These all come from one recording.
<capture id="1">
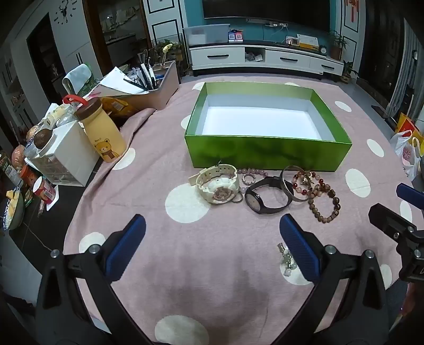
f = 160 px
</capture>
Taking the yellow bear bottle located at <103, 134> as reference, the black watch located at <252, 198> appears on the right side in the photo.
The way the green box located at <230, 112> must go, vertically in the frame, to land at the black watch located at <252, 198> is down.
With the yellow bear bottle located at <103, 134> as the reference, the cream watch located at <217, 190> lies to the right in the picture.
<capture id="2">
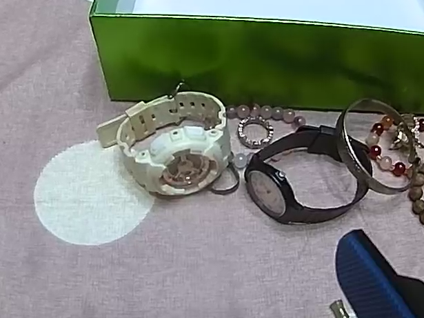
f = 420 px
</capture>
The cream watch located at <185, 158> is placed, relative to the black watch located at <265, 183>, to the left in this shot.
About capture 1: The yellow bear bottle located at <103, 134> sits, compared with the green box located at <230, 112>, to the left in the photo.
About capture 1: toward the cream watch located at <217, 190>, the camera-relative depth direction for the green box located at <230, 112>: closer
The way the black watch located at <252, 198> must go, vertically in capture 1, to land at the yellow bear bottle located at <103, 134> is up.
